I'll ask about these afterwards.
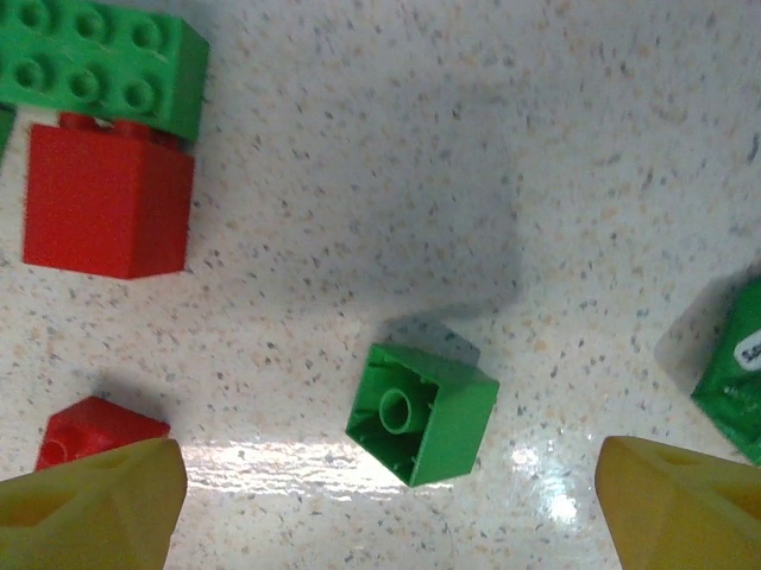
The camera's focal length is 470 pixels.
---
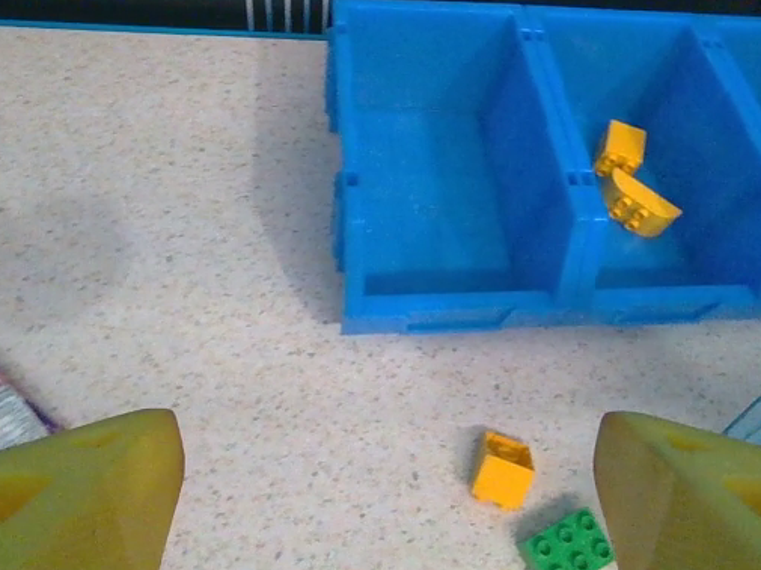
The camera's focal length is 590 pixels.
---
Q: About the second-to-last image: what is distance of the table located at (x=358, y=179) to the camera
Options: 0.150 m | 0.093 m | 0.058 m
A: 0.150 m
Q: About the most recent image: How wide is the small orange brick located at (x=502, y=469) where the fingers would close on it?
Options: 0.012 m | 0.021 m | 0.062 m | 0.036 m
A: 0.036 m
